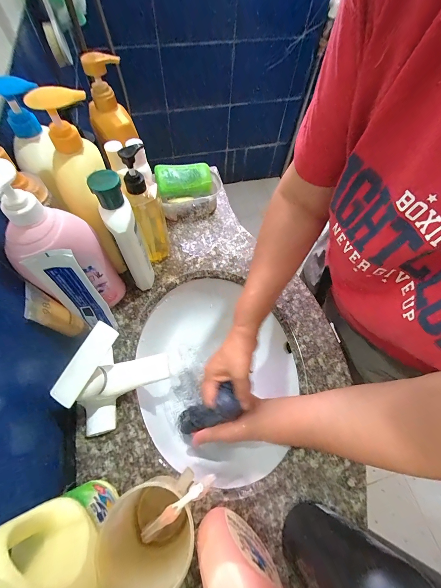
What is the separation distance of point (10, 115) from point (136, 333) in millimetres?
349

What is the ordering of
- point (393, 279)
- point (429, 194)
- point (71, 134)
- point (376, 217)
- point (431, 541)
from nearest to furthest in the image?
point (429, 194), point (376, 217), point (393, 279), point (71, 134), point (431, 541)

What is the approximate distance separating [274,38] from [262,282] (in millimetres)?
1020

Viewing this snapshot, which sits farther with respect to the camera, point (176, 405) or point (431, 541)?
point (431, 541)

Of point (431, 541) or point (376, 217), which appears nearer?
point (376, 217)

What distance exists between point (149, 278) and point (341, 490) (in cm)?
44.7

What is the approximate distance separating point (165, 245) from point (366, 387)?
1.381 ft

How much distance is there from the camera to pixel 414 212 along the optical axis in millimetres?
199

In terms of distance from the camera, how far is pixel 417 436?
0.234 m

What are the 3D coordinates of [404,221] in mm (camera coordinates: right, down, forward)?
(153, -60, 209)

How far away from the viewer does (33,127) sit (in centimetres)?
34.3

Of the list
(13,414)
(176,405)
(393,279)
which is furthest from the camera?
(176,405)

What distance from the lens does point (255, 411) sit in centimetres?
38.7

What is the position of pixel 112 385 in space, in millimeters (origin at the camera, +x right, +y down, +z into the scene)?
(-154, 130, 357)

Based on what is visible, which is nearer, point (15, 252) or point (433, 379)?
point (433, 379)

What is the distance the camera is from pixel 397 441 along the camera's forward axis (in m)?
0.242

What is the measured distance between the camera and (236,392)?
0.370 meters

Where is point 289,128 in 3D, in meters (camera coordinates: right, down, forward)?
(0.434, -1.037, 1.577)

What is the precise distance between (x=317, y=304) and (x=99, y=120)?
492 mm

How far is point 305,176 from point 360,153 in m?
0.088

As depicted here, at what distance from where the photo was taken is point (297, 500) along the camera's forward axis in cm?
34.5

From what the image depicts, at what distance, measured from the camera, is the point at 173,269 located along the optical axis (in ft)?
1.681

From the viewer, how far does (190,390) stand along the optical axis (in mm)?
534
